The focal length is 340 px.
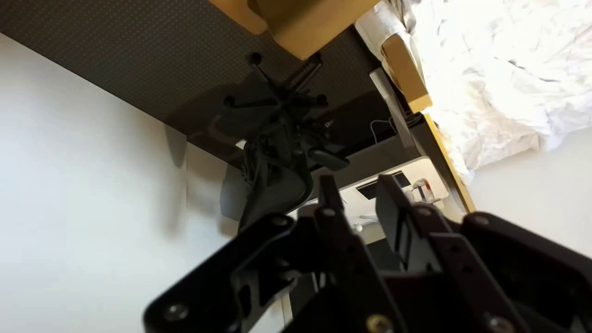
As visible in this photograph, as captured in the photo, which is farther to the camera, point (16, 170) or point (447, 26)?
point (16, 170)

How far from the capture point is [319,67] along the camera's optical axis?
6.813ft

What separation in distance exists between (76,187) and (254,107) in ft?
3.561

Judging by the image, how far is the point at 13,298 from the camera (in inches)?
49.14

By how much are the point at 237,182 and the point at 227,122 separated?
0.603 metres

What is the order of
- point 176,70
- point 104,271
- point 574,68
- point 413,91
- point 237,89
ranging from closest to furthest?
point 413,91
point 574,68
point 104,271
point 176,70
point 237,89

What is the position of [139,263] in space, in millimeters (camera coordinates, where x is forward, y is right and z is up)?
(1720, -803, -487)

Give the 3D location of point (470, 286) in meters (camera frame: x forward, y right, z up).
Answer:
(0.082, 0.041, -0.029)

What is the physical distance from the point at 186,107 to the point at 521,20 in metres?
1.816

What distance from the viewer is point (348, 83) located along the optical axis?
2260 millimetres

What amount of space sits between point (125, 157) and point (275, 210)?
0.992 metres

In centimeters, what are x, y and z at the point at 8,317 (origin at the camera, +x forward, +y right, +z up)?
(121.6, -103.6, -53.6)

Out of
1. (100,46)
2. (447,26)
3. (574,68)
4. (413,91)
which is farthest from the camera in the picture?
(100,46)

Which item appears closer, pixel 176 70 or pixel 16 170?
pixel 16 170

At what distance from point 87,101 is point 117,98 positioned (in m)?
0.202

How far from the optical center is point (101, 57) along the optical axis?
178.2 cm

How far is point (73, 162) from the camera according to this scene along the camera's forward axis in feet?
5.403

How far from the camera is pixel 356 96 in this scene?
7.840 ft

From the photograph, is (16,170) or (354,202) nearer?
(16,170)

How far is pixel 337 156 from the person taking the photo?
63.13 inches

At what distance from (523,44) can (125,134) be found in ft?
6.525

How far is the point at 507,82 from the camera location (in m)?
1.359

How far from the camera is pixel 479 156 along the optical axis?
175.8 centimetres
